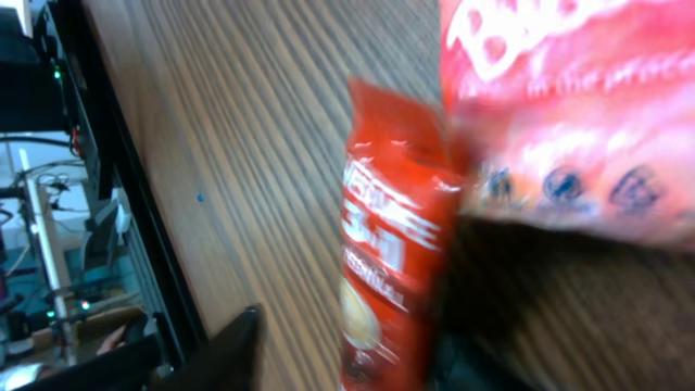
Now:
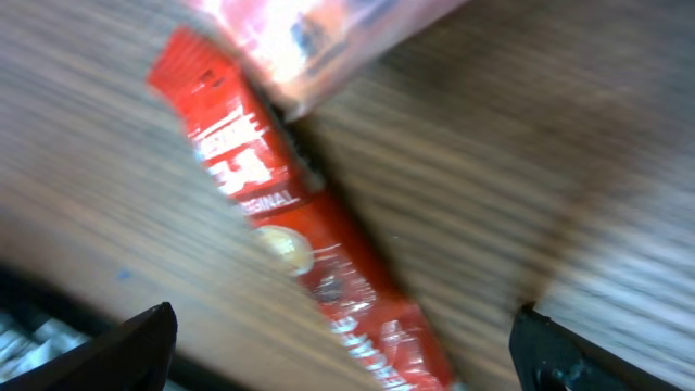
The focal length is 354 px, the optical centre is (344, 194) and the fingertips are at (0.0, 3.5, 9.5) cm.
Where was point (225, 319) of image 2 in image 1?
[244, 282]
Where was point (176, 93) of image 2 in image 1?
[368, 118]
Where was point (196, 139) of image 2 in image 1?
[353, 164]
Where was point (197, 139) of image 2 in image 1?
[354, 165]
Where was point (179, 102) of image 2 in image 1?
[365, 127]
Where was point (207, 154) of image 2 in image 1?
[352, 186]
